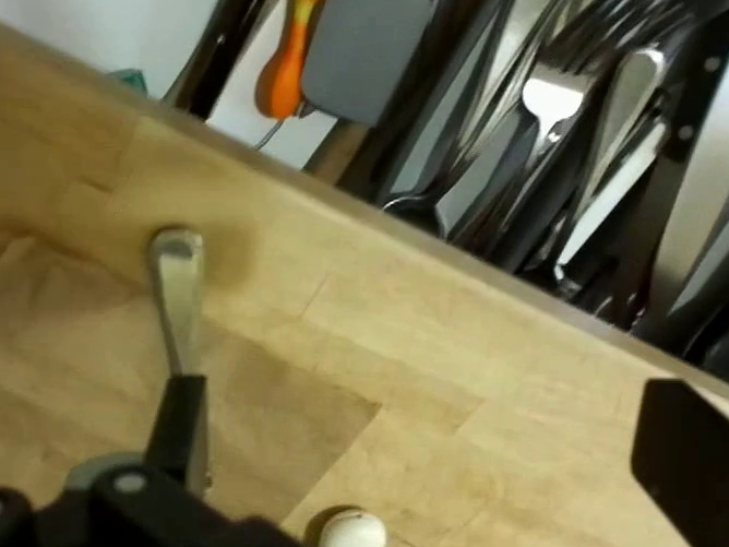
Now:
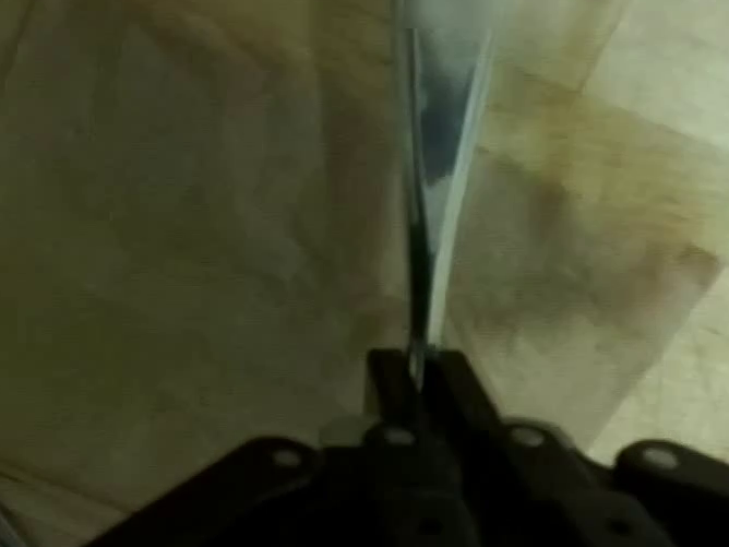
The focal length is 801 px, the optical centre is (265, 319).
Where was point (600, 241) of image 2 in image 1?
[311, 390]
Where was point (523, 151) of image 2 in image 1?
[269, 342]
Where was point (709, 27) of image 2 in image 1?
[369, 296]
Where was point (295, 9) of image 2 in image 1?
[147, 264]
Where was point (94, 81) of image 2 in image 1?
[30, 286]
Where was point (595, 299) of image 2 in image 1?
[308, 419]
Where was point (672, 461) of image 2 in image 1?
on the gripper
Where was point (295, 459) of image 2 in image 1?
on the gripper
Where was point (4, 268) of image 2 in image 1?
out of view
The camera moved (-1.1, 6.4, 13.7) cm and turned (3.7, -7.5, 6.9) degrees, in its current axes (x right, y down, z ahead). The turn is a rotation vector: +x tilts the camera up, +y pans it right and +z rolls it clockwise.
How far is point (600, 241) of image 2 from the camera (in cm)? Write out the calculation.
Match in image 1: (311, 390)
Lens distortion: small
With the camera's turn undone = (311, 390) rotated by (-3.7, 7.5, -6.9) degrees = (430, 431)
Shift in y = 431 − 241 = 190 px
Pixels from centre = 431 − 319 = 112 px
Depth = (focal length × move down − pixels from centre × move ahead) / shift = (801 × 6.4 − 112 × 13.7) / 190 = (5126.4 − 1534.4) / 190 = 3592 / 190 = 18.9 cm
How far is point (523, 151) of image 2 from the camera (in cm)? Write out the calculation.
Match in image 1: (269, 342)
Lens distortion: small
With the camera's turn undone = (269, 342) rotated by (-3.7, 7.5, -6.9) degrees = (380, 387)
Shift in y = 387 − 151 = 236 px
Pixels from centre = 387 − 319 = 68 px
Depth = (focal length × move down − pixels from centre × move ahead) / shift = (801 × 6.4 − 68 × 13.7) / 236 = (5126.4 − 931.6) / 236 = 4194.8 / 236 = 17.8 cm
